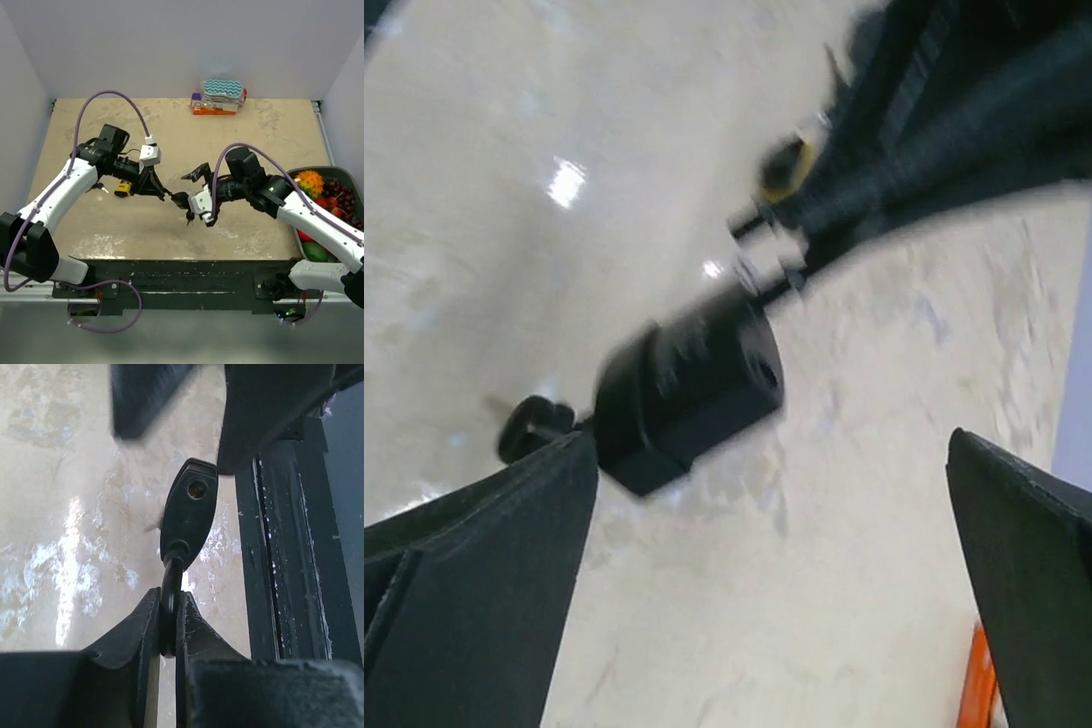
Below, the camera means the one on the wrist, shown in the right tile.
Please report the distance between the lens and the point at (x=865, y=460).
47.6 centimetres.
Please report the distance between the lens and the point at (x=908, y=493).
50.4 centimetres.
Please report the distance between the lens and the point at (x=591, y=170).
35.8 centimetres.
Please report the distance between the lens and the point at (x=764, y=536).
41.4 centimetres.
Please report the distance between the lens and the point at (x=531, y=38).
34.2 centimetres.
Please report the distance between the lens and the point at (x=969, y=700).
52.7 centimetres.
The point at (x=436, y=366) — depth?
30.6 centimetres.
